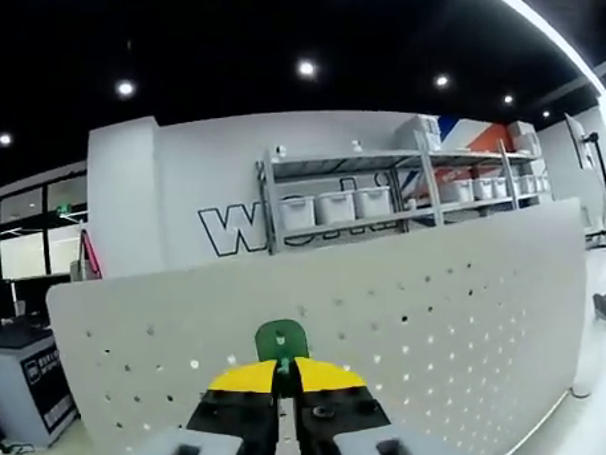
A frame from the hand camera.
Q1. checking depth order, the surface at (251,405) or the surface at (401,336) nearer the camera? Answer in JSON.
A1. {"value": "surface at (251,405)"}

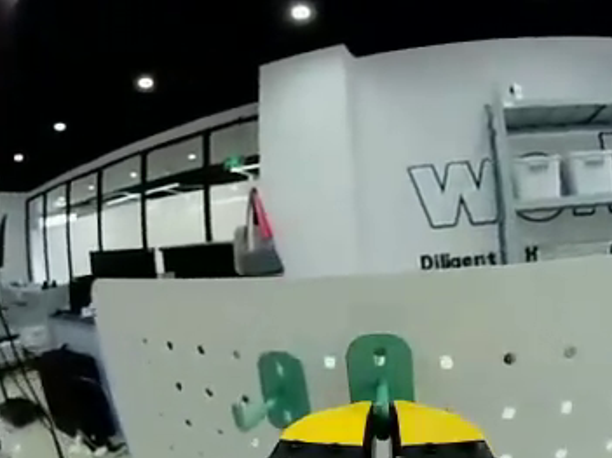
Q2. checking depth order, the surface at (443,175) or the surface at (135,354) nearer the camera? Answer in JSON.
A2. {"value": "surface at (135,354)"}

